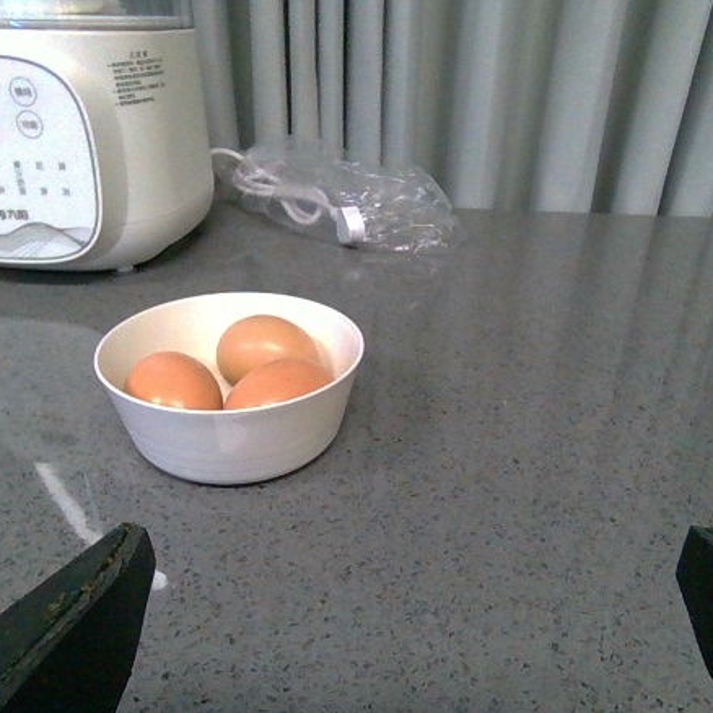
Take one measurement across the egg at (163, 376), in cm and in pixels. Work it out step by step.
Actual size ≈ 4.0 cm
Opposite edges: (130, 370), (218, 388)
Size in pixels = √((218 - 130)² + (388 - 370)²) = 90 px
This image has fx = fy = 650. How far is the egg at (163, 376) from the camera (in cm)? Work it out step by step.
Distance = focal length × actual size / size in pixels = 650 × 4.0 / 90 = 28.9 cm
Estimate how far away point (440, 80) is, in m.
0.656
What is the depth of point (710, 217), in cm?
67.7
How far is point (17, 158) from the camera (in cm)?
42.0
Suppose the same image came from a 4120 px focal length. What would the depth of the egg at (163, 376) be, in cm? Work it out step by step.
Distance = focal length × actual size / size in pixels = 4120 × 4.0 / 90 = 183.1 cm
